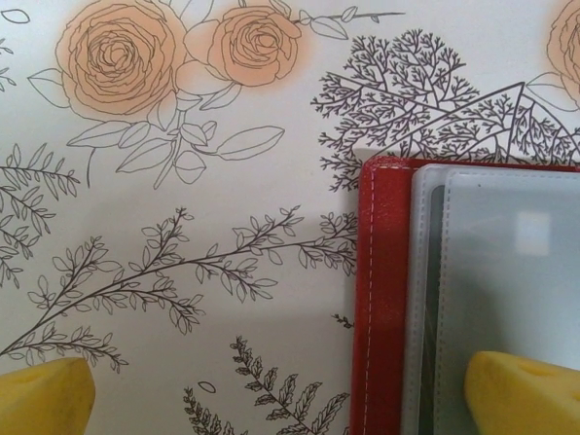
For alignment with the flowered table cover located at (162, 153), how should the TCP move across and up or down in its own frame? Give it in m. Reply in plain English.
Aligning the claw with the flowered table cover located at (162, 153) in the tool frame takes 0.03 metres left and 0.04 metres up.
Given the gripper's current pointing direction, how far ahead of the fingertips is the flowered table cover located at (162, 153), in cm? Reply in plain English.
The forward offset of the flowered table cover located at (162, 153) from the gripper's fingertips along the tool axis is 4 centimetres.
